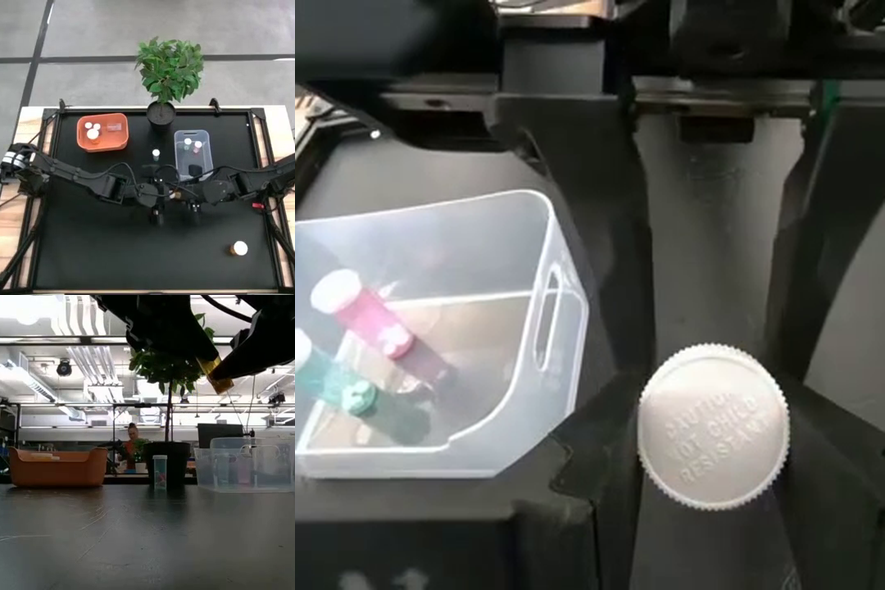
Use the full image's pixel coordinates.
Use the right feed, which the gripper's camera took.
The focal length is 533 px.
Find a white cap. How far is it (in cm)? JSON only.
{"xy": [717, 425], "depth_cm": 9.1}
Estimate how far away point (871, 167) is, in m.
0.11
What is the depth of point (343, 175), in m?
0.48
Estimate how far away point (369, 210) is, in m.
0.45
